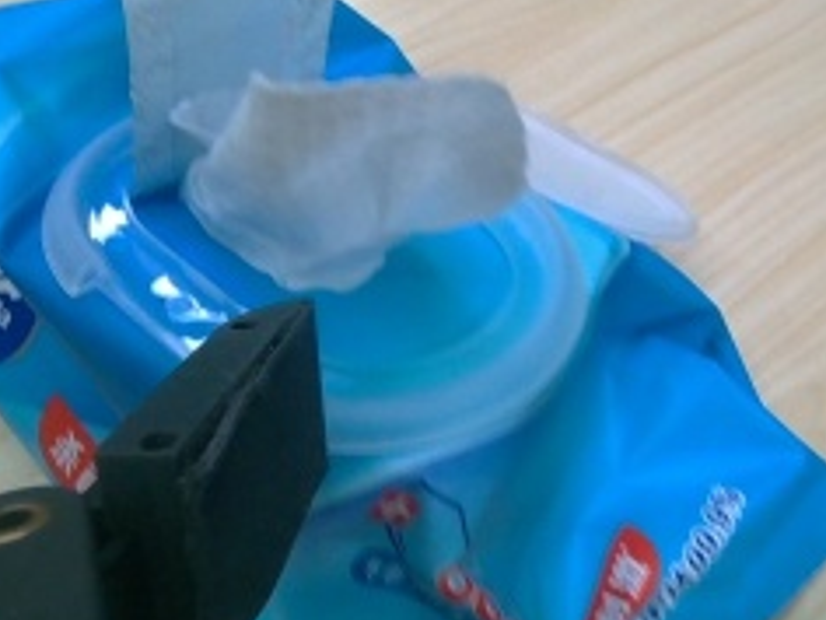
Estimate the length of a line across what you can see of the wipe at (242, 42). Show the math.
True span ≈ 3.5 cm
Edge pixels: (130, 58), (328, 31)
Span in pixels = √((328 - 130)² + (58 - 31)²) = 200 px
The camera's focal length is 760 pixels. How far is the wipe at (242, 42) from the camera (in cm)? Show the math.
Depth = focal length × true span / span in pixels = 760 × 3.5 / 200 = 13.3 cm
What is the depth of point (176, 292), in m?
0.128
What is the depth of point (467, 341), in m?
0.125
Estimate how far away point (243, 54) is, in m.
0.132
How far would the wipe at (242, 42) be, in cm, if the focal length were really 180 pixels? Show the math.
Depth = focal length × true span / span in pixels = 180 × 3.5 / 200 = 3.1 cm
